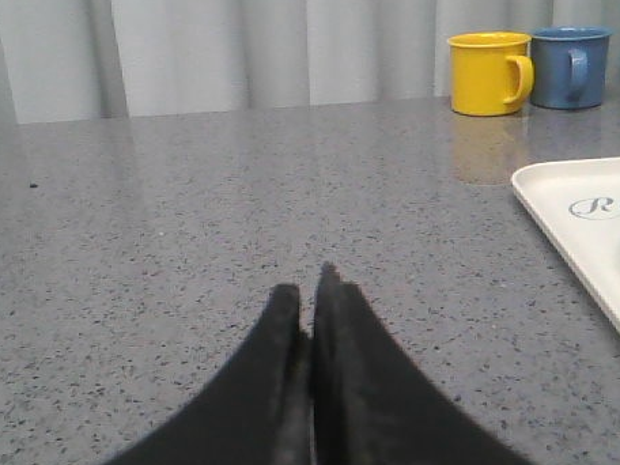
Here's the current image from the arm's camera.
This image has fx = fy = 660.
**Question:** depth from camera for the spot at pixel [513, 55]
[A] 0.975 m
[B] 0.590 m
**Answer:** B

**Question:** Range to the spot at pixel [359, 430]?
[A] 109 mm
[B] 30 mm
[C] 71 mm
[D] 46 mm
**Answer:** C

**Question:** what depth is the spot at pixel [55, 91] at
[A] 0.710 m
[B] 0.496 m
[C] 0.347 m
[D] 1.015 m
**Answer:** A

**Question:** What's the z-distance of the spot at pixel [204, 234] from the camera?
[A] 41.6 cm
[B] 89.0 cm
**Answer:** A

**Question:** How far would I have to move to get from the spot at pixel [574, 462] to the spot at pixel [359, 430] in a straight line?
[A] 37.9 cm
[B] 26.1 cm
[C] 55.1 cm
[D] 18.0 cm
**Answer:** D

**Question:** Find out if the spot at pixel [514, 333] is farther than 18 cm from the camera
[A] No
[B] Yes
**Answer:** B

